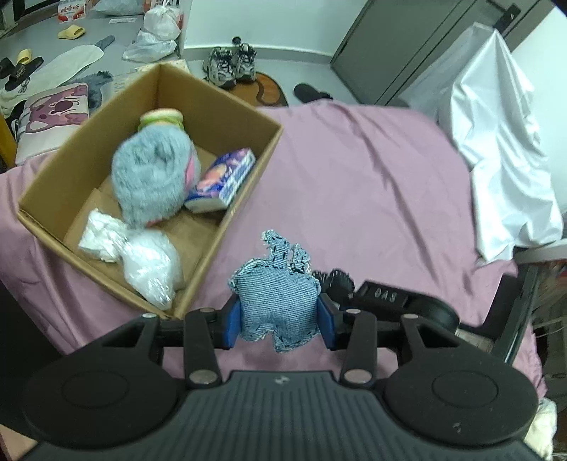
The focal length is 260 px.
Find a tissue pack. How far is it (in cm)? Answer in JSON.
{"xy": [223, 179], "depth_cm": 22.3}
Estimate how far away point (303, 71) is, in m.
1.184
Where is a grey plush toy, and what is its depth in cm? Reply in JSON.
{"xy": [152, 177], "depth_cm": 19.1}
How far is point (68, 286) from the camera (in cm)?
17.6
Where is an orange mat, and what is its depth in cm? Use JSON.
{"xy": [269, 88], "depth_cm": 102.3}
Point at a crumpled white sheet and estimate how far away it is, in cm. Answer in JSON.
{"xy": [496, 149], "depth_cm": 50.4}
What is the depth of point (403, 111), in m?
0.490
